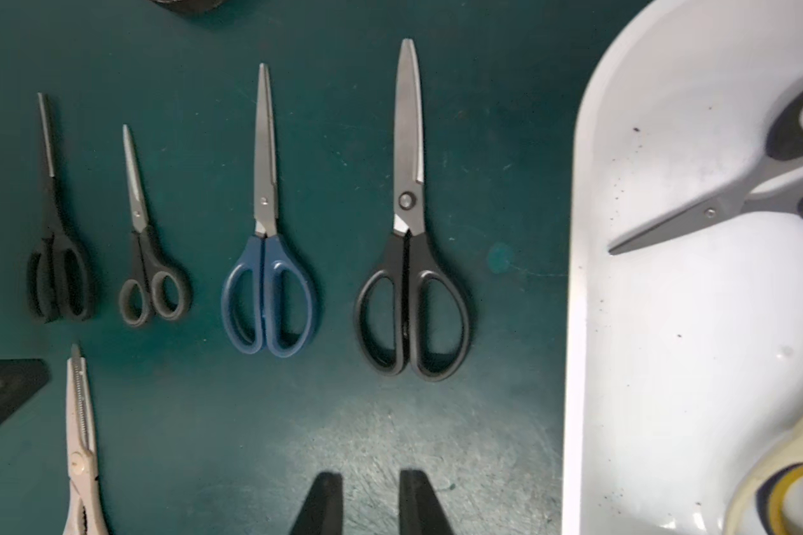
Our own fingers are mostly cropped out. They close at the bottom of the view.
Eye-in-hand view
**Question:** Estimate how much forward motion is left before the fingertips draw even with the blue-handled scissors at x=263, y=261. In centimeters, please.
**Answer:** approximately 17.9 centimeters

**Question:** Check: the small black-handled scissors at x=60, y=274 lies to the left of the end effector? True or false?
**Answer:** true

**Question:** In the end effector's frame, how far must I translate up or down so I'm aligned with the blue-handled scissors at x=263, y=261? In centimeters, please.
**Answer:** down 3.2 centimeters

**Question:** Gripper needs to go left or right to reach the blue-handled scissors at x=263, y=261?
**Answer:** left

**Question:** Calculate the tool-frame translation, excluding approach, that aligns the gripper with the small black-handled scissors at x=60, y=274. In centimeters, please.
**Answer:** left 23.9 centimeters, down 7.5 centimeters

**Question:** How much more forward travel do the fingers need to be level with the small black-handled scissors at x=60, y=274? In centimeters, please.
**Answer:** approximately 24.1 centimeters

